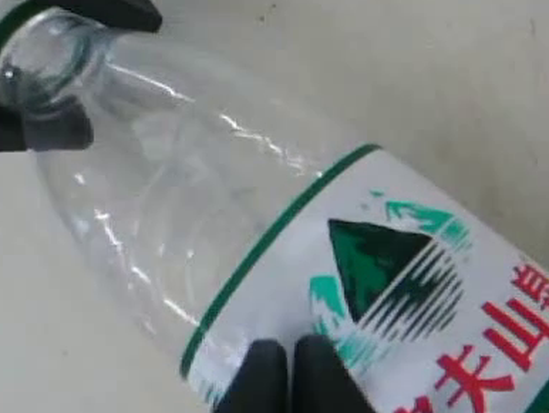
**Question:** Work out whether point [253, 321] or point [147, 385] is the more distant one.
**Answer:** point [147, 385]

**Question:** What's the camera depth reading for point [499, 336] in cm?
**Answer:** 11.3 centimeters

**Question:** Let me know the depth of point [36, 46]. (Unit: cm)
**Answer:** 16.7 centimeters

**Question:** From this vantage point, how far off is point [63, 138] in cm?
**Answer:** 16.6 centimeters

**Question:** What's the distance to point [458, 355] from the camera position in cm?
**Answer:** 11.2 centimeters

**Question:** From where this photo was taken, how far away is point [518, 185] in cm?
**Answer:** 15.9 centimeters

